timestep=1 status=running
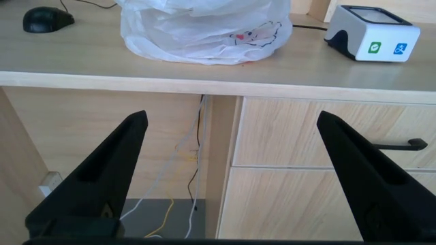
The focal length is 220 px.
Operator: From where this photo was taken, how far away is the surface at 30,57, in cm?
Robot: 30.1
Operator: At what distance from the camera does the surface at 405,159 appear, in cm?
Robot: 36.2
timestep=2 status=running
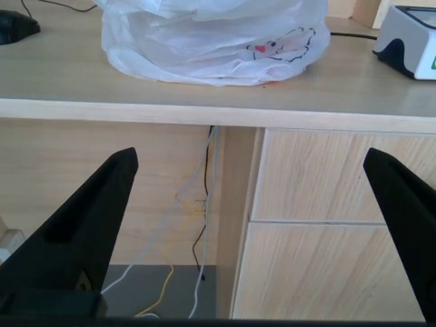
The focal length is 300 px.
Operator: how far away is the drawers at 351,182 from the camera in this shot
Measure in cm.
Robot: 31.3
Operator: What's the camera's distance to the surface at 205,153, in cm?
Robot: 85.8
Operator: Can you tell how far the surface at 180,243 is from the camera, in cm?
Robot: 110.2
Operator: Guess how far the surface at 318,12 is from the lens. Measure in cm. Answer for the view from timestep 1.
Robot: 60.9
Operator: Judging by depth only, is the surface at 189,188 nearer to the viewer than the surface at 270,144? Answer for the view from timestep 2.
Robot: no
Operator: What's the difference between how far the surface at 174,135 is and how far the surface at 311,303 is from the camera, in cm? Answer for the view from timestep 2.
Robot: 34.5
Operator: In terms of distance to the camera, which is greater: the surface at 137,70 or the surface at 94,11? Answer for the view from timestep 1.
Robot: surface at 94,11
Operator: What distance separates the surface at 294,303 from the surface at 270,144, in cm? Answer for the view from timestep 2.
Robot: 33.5
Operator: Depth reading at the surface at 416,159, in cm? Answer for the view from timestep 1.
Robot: 36.5
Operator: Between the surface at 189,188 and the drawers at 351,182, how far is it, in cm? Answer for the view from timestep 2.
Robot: 66.7
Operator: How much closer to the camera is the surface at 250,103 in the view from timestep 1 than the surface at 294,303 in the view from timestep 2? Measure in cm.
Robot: 21.3
